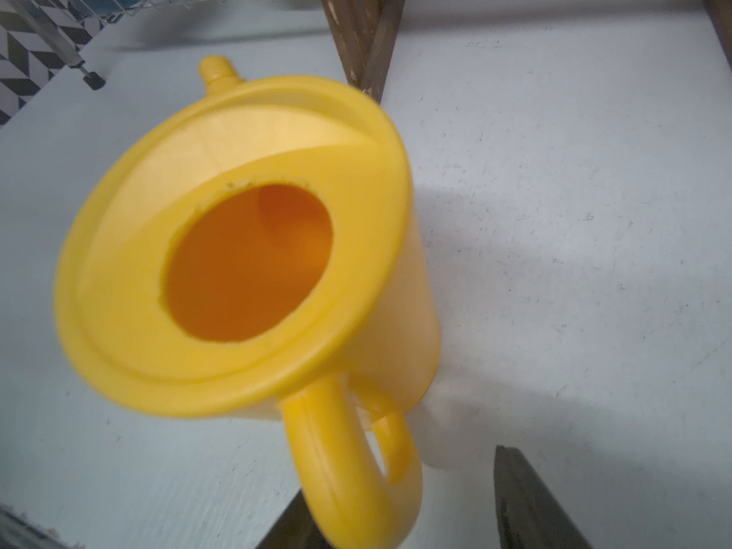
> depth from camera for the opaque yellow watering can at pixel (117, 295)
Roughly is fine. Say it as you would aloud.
three inches
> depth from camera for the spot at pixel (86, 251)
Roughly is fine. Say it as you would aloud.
three inches
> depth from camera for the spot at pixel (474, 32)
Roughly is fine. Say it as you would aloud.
eleven inches
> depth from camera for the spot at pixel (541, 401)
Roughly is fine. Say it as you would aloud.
five inches
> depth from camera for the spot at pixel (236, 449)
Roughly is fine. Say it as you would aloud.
seven inches
